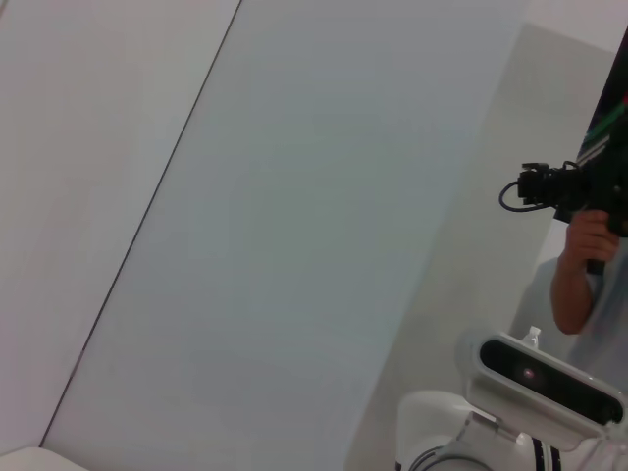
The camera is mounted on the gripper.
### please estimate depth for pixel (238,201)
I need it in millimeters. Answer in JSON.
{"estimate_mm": 830}

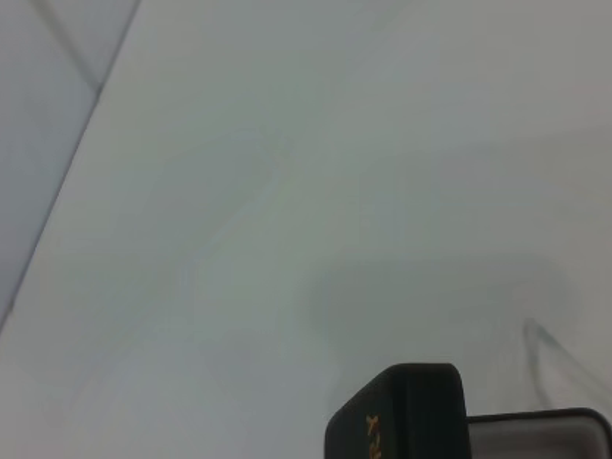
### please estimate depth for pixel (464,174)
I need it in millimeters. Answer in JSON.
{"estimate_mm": 415}

